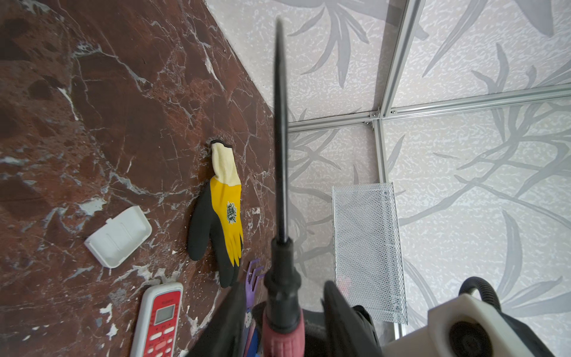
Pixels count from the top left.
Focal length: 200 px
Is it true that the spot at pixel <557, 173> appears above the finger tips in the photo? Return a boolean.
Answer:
true
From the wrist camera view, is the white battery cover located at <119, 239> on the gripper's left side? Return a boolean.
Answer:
true
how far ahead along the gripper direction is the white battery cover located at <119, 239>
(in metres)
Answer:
0.106 metres
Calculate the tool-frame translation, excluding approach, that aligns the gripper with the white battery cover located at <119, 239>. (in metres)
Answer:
0.176 metres to the left, then 0.065 metres down
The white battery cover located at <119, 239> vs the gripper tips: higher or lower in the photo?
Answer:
higher
